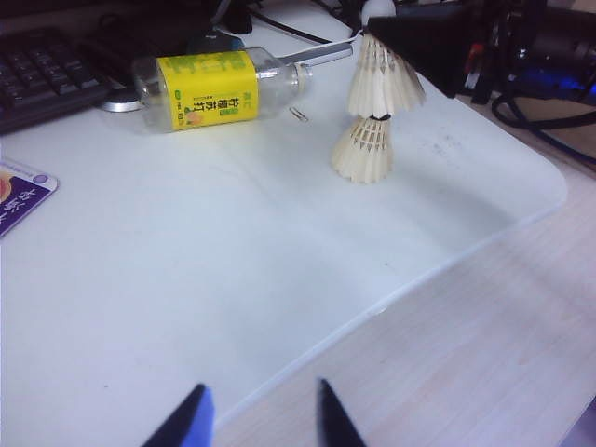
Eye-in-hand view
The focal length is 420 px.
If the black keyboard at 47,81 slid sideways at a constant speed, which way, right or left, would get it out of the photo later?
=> Right
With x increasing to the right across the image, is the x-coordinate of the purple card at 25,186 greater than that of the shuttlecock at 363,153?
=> No
